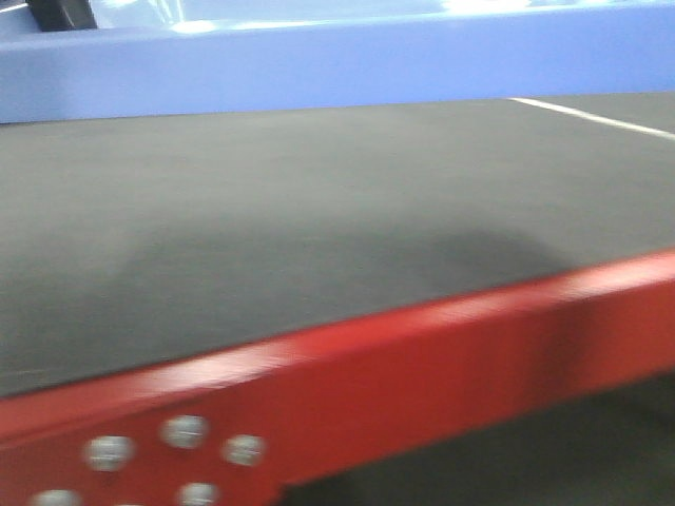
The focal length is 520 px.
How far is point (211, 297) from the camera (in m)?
0.381
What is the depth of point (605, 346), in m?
0.426
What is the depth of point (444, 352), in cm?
35.9
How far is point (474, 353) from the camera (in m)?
0.371
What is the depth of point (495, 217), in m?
0.506
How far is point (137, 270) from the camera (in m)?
0.427
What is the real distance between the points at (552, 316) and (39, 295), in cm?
38.4
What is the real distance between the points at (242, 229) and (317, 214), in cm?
8.1
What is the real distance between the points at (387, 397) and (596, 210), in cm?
31.4
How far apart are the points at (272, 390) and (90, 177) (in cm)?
50.0
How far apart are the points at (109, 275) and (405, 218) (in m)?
0.275
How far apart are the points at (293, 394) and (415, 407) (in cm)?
9.6
